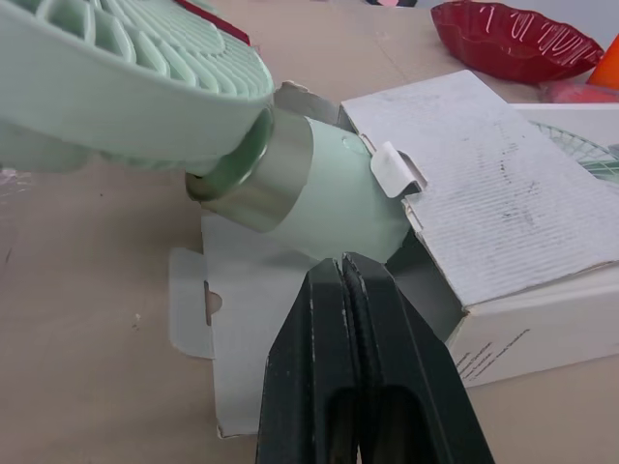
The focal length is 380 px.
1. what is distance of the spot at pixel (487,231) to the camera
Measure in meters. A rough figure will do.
~0.15 m
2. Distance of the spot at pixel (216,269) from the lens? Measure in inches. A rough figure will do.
~9 in
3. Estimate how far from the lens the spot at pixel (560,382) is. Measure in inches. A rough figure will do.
~8 in
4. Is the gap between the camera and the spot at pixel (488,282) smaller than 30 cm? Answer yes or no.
yes
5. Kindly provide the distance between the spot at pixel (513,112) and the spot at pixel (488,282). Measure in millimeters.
~109 mm
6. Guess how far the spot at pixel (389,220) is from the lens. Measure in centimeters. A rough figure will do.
~18 cm
